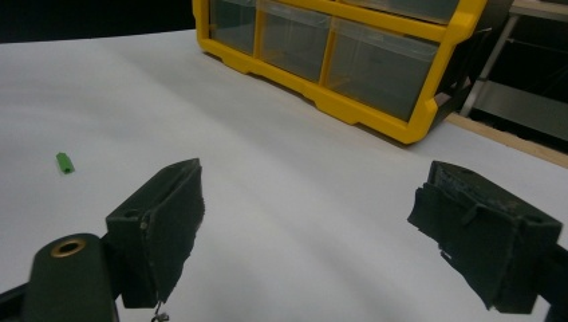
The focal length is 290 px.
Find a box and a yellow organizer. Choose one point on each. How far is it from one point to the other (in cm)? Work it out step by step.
Box: at (381, 61), depth ≈ 30.2 cm
Yellow organizer: at (359, 57), depth ≈ 31.7 cm
Offset across the image ≈ 2.1 cm
Depth offset = 31.7 - 30.2 = 1.5 cm
Straight-line distance = √(offset across the image² + depth offset²) = √(2.1² + 1.5²) = 2.6 cm
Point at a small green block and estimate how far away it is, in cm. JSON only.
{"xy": [63, 161], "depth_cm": 23.2}
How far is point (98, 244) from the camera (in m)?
0.063
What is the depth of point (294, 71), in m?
0.391
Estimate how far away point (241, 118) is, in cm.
32.8
